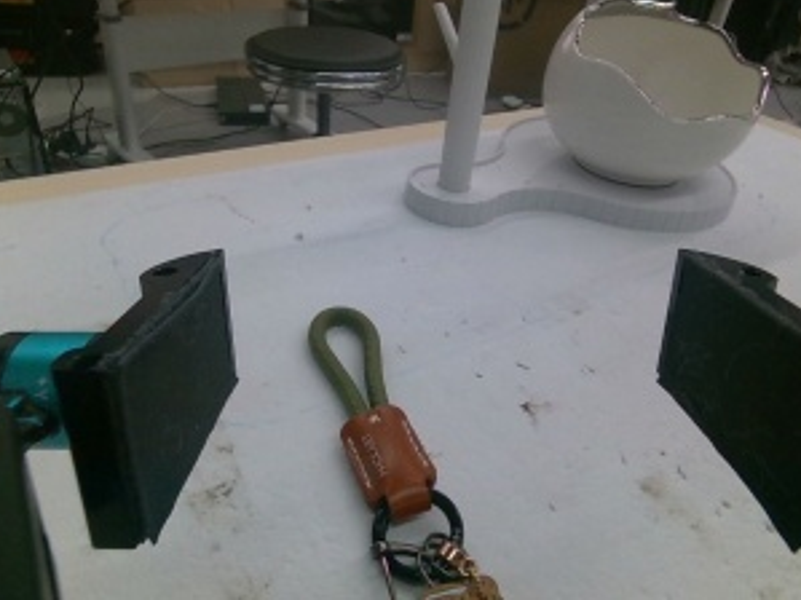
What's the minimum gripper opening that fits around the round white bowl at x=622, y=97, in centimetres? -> 12.7
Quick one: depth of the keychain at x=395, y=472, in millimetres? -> 183
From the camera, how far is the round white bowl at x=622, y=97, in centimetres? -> 33.6
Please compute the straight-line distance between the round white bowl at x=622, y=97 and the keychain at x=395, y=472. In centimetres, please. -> 26.1
